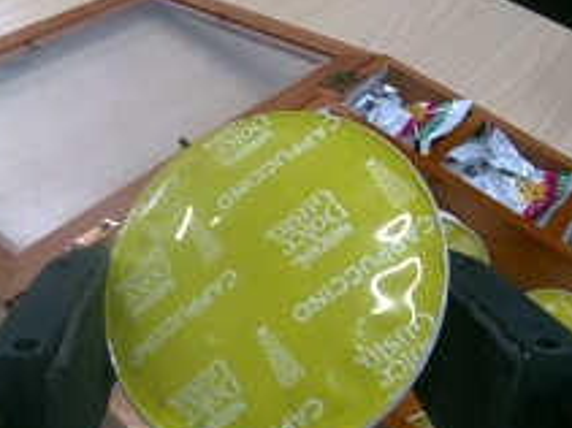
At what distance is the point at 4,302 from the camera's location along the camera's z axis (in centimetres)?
19.9

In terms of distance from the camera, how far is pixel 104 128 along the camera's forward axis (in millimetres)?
328

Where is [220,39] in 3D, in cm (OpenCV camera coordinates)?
(-4.4, -11.5, 39.4)

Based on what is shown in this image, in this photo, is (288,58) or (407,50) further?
(407,50)

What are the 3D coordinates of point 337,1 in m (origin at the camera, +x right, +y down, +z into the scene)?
(0.040, -0.177, 0.513)

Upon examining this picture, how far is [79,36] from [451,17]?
0.317 m

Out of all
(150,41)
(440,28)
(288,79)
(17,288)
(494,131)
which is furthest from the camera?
(440,28)

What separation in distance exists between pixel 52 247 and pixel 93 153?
0.101m

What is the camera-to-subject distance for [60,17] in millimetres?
384

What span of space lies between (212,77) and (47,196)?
0.140m

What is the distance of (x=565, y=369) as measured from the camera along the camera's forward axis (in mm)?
71

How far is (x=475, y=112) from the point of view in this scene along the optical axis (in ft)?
1.118

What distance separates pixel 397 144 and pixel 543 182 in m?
0.080

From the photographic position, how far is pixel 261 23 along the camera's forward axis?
1.293 ft

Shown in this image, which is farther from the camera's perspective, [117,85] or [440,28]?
[440,28]

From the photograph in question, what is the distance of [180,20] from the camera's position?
407 mm

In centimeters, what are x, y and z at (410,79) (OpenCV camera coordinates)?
(6.9, -7.6, 35.4)

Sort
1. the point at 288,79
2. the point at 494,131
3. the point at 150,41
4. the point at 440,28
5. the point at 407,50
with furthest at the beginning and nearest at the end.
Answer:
the point at 440,28
the point at 407,50
the point at 150,41
the point at 288,79
the point at 494,131

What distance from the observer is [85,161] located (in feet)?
0.997

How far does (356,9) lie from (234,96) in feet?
0.658

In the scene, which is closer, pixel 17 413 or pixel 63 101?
pixel 17 413

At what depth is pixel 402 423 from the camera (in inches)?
7.90

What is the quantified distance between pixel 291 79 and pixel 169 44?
90 millimetres
